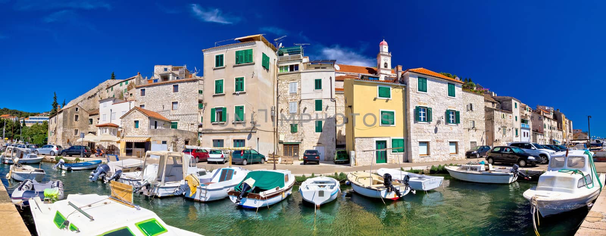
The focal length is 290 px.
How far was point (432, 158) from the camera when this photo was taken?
991 inches

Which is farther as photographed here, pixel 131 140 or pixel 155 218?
pixel 131 140

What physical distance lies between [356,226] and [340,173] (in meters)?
7.91

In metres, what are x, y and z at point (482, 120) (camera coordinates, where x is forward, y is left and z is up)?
(35.03, -21.68, -0.30)

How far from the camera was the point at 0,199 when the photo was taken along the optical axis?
9742mm

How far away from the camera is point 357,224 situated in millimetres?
10352

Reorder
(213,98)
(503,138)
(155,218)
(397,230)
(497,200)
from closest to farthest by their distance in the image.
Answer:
(155,218), (397,230), (497,200), (213,98), (503,138)

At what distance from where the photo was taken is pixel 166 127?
35.4 m

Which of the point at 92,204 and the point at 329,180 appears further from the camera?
the point at 329,180

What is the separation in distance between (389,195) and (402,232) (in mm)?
3796

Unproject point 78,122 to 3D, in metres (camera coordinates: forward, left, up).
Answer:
(42.66, 33.03, -0.70)

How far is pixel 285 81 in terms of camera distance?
3177 cm

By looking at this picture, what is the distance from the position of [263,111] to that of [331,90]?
7.36m

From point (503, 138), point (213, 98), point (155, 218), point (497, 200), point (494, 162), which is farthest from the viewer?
point (503, 138)

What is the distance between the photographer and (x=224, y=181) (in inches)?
555

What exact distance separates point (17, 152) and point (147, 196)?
24676mm

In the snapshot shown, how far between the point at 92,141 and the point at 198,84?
12536 millimetres

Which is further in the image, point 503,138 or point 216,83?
point 503,138

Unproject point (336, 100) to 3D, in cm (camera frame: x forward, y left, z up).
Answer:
(3064, -350, 182)

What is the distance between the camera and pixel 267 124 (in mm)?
29688

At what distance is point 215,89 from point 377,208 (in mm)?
22101

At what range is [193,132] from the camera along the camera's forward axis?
33031 millimetres

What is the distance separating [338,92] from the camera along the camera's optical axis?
3103 centimetres
